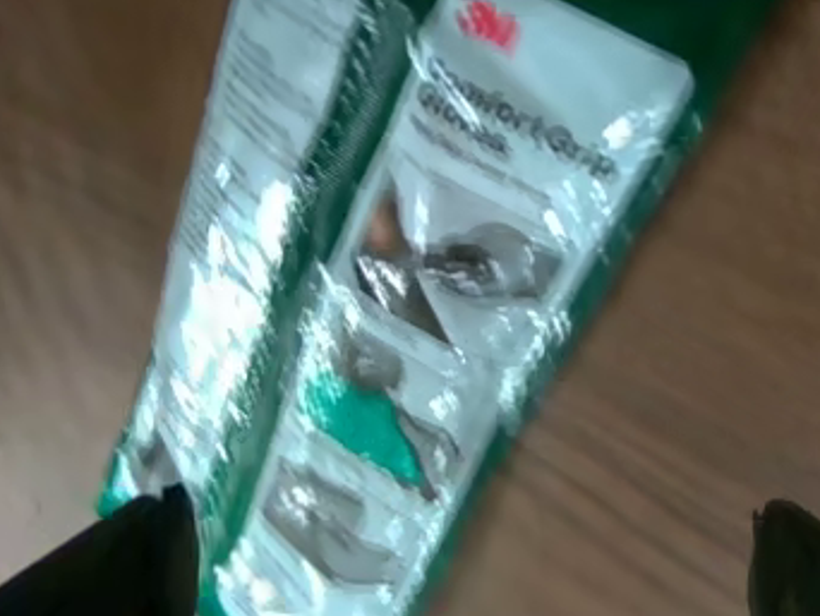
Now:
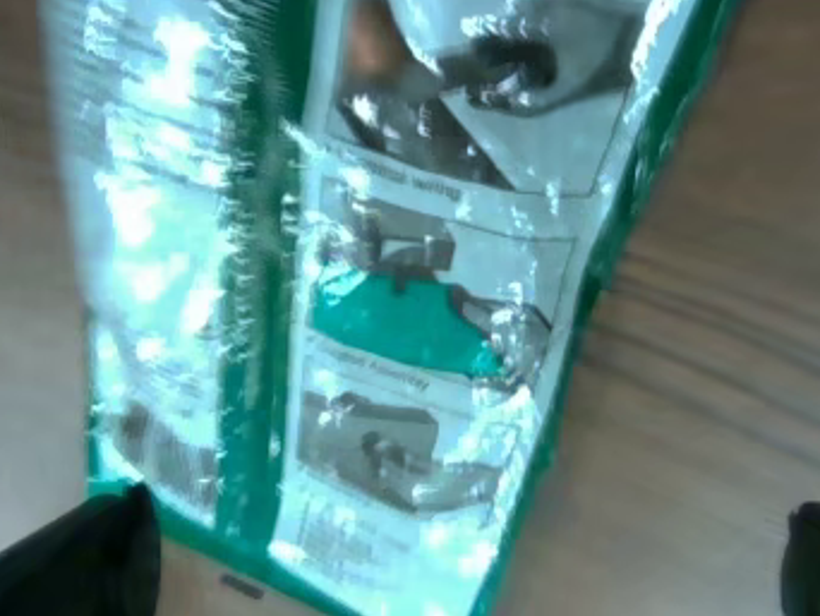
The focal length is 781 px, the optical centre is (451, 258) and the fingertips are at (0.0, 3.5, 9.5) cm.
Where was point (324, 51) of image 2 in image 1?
[352, 224]
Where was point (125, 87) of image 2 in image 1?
[228, 211]
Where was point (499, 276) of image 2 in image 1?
[429, 404]
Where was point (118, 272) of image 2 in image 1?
[182, 331]
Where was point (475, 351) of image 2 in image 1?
[403, 455]
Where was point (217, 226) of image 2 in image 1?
[256, 318]
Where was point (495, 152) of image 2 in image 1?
[442, 317]
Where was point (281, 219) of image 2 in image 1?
[298, 324]
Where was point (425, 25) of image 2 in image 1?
[417, 225]
